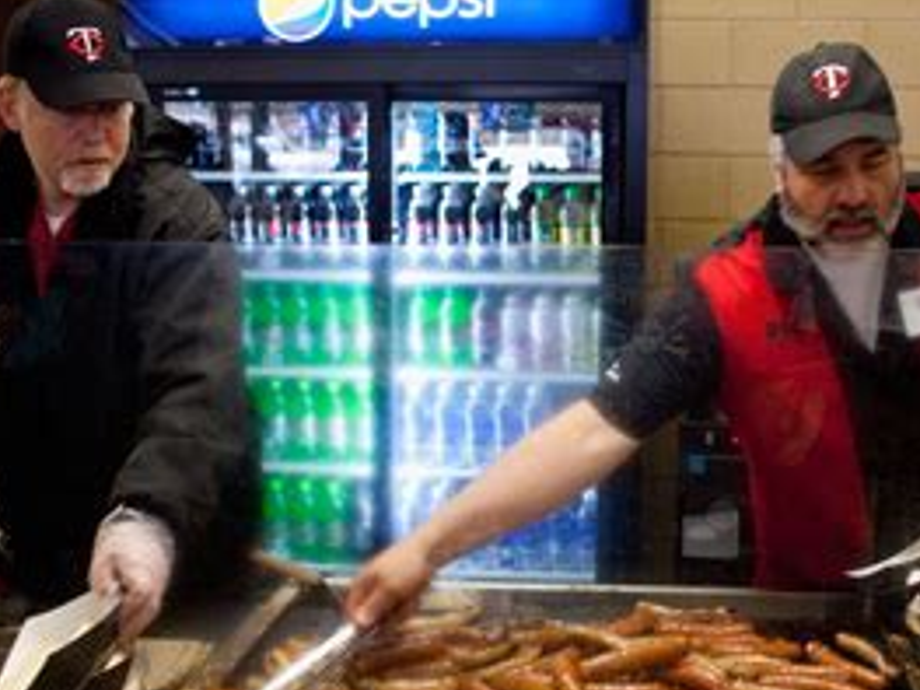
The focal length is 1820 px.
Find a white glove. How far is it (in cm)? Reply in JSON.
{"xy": [131, 565], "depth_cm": 217.1}
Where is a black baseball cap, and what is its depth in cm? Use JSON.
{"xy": [71, 50], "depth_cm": 262.9}
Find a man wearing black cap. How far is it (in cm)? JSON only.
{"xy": [823, 359], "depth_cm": 229.4}
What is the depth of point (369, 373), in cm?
228.1
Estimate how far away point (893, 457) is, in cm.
230.3
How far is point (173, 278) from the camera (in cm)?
219.1
